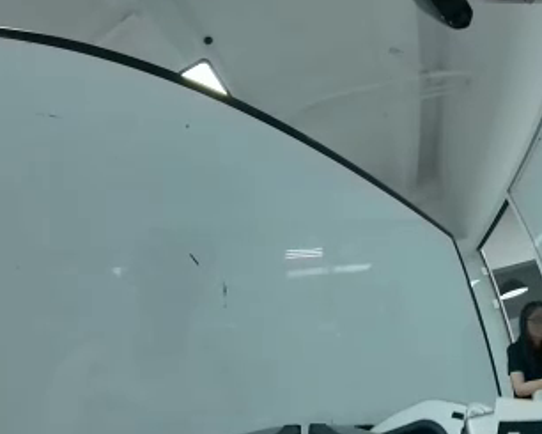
From where the picture was taken, pixel (443, 406) is about 16.0 cm away.
From where the picture was taken, pixel (509, 406) is about 10.0 cm away.
Relative to the camera, pixel (383, 404) sits at a depth of 23.1 cm.
